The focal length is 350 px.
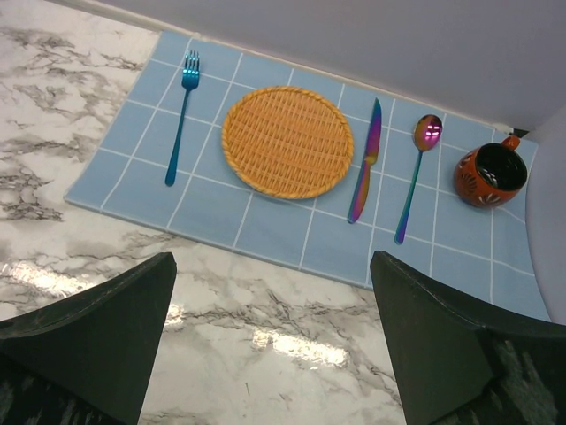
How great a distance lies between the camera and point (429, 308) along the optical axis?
8.9 cm

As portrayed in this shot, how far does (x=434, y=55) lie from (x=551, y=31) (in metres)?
0.132

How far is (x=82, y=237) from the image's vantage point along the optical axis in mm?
404

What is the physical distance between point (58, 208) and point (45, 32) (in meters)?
0.295

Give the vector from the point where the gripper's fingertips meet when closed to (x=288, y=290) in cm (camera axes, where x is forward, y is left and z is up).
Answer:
(26.1, -1.0, -7.0)

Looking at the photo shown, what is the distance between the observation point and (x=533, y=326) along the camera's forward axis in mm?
68

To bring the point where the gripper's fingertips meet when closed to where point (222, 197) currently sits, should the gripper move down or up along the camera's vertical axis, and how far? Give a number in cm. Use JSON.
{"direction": "up", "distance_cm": 4.2}

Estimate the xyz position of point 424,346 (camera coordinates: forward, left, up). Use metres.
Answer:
(0.092, -0.037, -0.035)

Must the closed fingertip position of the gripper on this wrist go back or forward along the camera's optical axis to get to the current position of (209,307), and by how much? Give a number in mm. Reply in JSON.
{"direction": "forward", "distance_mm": 243}

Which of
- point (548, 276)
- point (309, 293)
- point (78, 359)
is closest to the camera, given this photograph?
point (78, 359)

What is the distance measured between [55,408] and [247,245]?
346mm

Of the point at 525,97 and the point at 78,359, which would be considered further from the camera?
the point at 525,97

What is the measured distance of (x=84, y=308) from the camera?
3.43 inches

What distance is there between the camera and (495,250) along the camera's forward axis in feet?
1.524

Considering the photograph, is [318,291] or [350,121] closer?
[318,291]

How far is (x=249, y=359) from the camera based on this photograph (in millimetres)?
376

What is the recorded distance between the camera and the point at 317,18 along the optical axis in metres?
0.484

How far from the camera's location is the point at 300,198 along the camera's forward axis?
433 millimetres

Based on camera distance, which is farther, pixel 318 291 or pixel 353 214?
pixel 353 214

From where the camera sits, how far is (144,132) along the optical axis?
46.6 cm

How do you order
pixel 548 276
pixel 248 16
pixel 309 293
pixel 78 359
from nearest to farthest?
pixel 78 359 → pixel 309 293 → pixel 548 276 → pixel 248 16

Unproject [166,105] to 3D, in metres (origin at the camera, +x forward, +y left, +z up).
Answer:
(0.487, 0.167, 0.153)

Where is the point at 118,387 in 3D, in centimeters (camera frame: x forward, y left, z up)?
(9.9, 4.8, -5.0)

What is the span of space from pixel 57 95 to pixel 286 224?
364 mm

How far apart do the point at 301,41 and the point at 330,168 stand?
8.43 inches

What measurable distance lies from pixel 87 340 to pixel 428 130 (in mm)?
509

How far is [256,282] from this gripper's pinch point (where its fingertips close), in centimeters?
26.9
